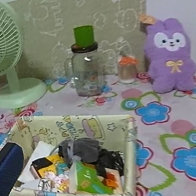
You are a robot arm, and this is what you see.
<question>Judging by the image, how wide do you think the purple plush rabbit at column 170, row 58 is?</question>
<answer>13.2 cm.</answer>
<question>Where along the depth axis is the green lid at column 84, row 36, counting from the camera?</question>
<answer>53.8 cm.</answer>
<question>If you stretched a string from the grey sock at column 85, row 149 straight to the green lid at column 84, row 36, how long would it be?</question>
<answer>31.9 cm.</answer>
